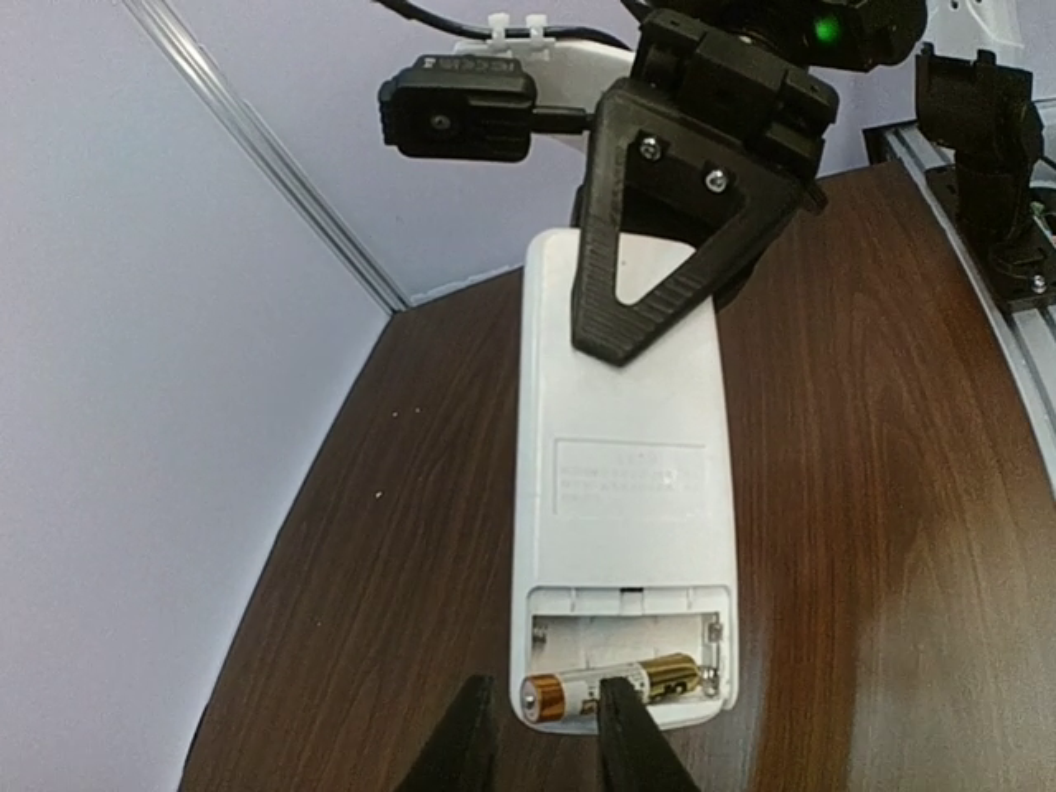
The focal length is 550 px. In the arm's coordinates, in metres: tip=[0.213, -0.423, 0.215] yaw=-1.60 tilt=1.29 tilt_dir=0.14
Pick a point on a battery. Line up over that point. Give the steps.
Battery: pixel (570, 693)
Where the gripper would land: (591, 720)
Offset right in the image ≈ -0.003 m
Offset up in the image ≈ 0.007 m
Image right, in the arm's axes = (cos(yaw), sin(yaw)) = (cos(-1.60), sin(-1.60)) = (-0.029, -1.000)
Image up, in the arm's axes = (-sin(yaw), cos(yaw)) = (1.000, -0.029)
Move = offset right × image right + offset up × image up = -0.003 × (-0.029, -1.000) + 0.007 × (1.000, -0.029) = (0.007, 0.003) m
Goal = tip + move = (0.213, -0.423) + (0.007, 0.003) = (0.220, -0.420) m
Distance to move = √(0.007² + 0.003²) = 0.008 m
Already lined up (within 0.02 m)? 0.008 < 0.02, so yes
